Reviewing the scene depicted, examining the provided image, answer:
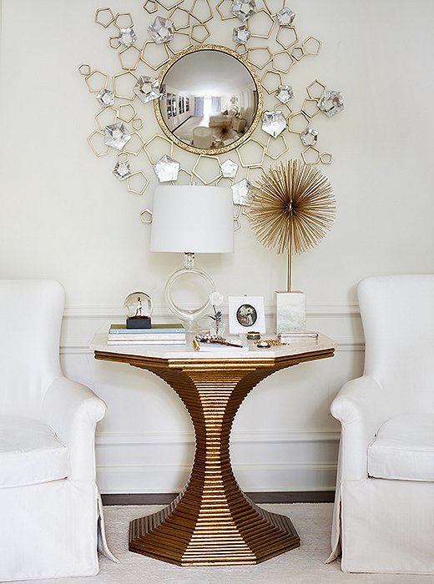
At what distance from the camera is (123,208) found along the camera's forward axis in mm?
3205

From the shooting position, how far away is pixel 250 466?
3260mm

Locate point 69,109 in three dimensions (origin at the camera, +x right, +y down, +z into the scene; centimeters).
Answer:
(-62, -77, 318)

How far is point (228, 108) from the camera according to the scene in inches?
123

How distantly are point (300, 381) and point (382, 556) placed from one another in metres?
0.94

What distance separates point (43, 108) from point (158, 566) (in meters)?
1.90

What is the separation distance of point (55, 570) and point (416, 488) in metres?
1.20

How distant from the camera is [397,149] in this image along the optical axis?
3246 millimetres

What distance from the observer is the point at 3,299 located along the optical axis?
2902 mm

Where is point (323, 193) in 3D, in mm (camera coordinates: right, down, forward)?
(423, -393, 2980)

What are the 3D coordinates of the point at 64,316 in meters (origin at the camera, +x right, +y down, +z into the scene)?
(-0.65, 0.11, 3.21)

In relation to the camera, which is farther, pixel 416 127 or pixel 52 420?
pixel 416 127

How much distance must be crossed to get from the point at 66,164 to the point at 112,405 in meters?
1.05

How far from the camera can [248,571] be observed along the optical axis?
99.0 inches

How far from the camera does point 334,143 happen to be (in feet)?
10.6

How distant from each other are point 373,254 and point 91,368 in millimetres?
1320

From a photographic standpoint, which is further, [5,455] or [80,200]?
[80,200]

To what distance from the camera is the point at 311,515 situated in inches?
118

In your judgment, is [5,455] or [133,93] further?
[133,93]

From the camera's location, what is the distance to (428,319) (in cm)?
293

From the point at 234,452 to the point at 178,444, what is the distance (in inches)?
9.8
